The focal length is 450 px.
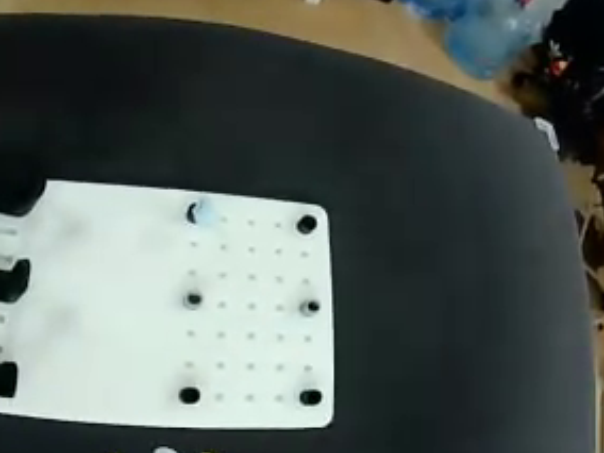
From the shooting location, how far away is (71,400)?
226 millimetres

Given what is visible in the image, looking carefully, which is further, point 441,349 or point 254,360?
point 441,349

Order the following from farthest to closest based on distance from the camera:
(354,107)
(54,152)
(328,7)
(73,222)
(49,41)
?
(328,7), (354,107), (49,41), (54,152), (73,222)

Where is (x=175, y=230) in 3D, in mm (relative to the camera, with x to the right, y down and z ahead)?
(-84, 2, 292)

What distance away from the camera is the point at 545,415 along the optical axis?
371 mm

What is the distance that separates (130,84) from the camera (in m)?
0.335

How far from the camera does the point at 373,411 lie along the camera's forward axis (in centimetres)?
30.3

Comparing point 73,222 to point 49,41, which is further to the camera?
point 49,41

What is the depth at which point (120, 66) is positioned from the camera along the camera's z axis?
338 millimetres

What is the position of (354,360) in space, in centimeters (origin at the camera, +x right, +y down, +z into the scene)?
(4.0, 9.3, 31.2)

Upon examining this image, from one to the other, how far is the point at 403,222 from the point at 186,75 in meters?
0.216

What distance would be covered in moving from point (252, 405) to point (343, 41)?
1.574 metres

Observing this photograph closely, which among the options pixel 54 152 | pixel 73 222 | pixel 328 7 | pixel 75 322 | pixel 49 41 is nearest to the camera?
pixel 75 322

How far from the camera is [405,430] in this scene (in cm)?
30.7

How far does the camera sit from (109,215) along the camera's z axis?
10.98 inches

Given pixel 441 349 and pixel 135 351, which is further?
pixel 441 349

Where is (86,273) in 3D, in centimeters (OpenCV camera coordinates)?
(-13.4, 2.8, 25.8)

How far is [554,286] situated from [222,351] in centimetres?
36.9

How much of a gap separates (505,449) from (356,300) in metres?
0.201

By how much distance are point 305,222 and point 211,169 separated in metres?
0.079

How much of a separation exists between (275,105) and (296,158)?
53mm

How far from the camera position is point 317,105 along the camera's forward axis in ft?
1.285

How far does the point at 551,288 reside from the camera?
1.417ft
